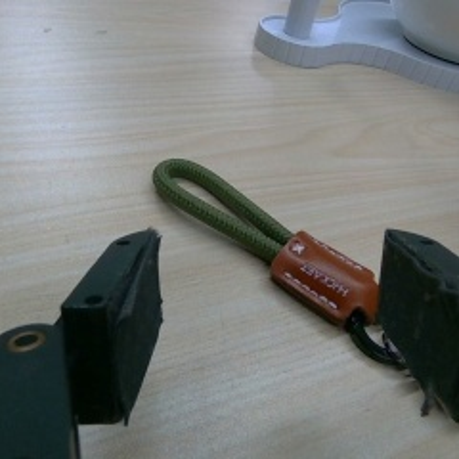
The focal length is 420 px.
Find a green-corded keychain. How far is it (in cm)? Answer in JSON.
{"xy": [333, 285], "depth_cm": 14.1}
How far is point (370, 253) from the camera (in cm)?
17.3
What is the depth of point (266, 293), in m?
0.148
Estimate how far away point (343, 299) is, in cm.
13.9
